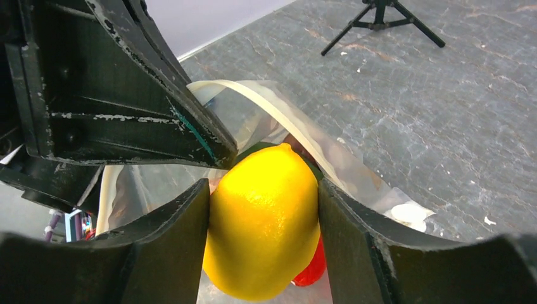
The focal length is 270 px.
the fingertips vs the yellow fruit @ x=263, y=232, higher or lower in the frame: higher
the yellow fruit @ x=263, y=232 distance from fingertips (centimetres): 3.3
